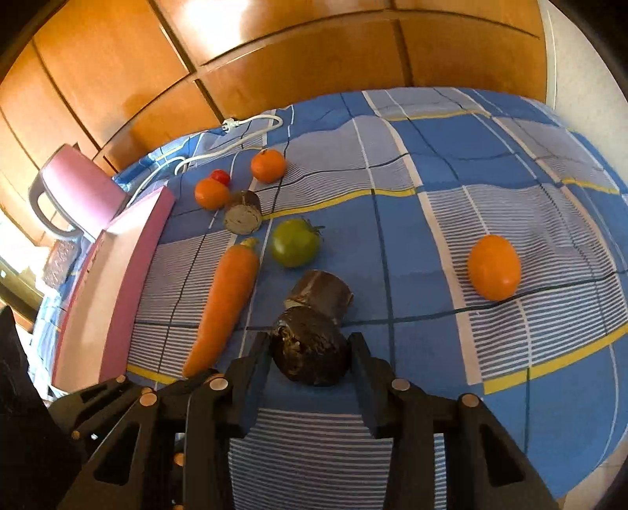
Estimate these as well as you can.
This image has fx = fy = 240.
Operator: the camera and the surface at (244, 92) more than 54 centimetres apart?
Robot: nope
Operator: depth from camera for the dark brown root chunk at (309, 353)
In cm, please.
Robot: ~9.7 centimetres
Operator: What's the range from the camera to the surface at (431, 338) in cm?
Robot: ~11.1 centimetres
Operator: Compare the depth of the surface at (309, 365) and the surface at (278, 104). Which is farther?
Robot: the surface at (278, 104)
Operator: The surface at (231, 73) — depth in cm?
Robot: ~31.9 centimetres
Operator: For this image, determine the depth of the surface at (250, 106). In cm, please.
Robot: ~38.2 centimetres
